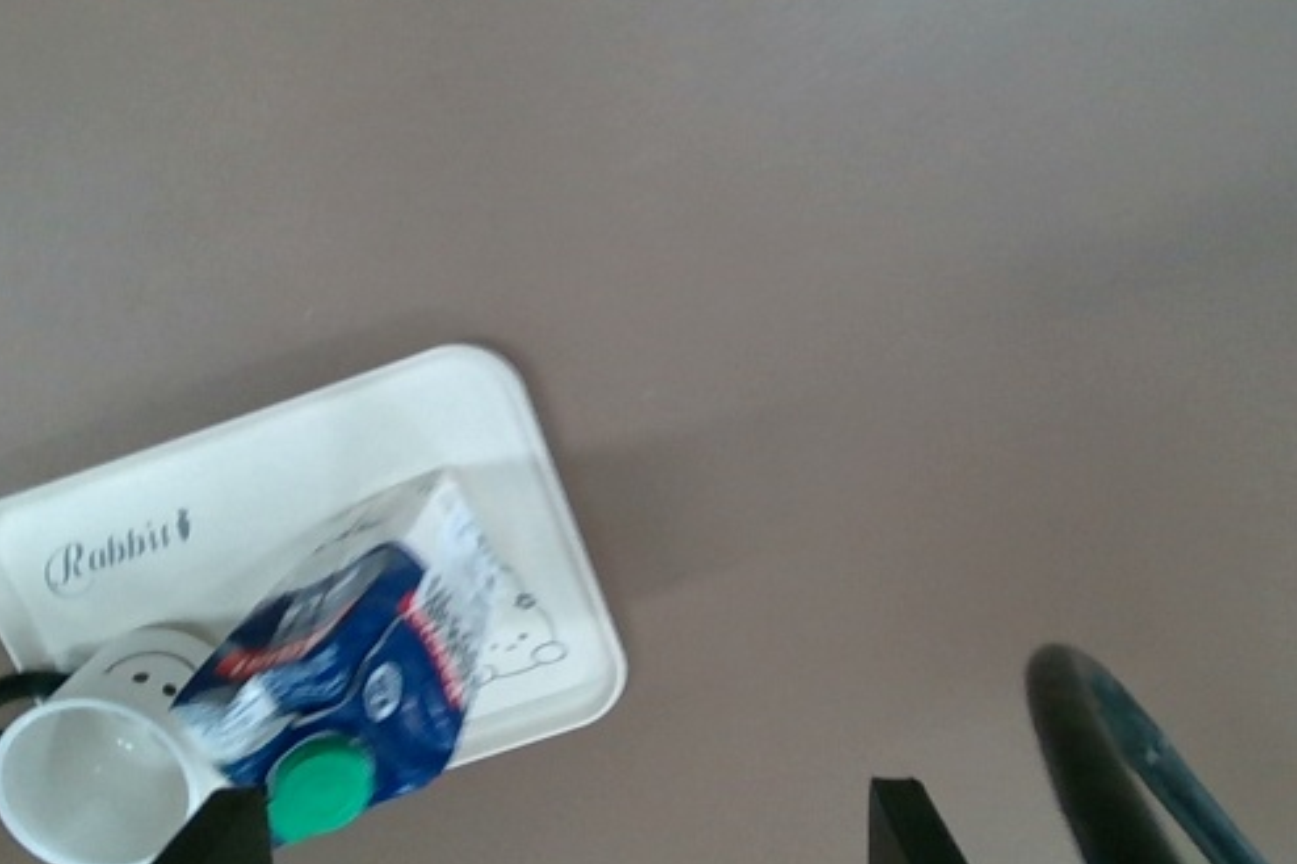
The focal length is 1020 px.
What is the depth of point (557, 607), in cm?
54.4
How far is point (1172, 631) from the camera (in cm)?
56.2
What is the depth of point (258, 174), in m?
0.486
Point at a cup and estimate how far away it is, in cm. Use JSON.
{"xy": [95, 776], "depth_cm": 51.9}
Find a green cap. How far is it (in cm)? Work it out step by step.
Position in the image: (324, 778)
Opposite edges: (304, 743), (333, 827)
Span in pixels = √((333 − 304)² + (827 − 743)²) = 89 px
True span ≈ 3.0 cm
Distance from the camera = focal length × true span / span in pixels = 1020 × 3.0 / 89 = 34.4 cm
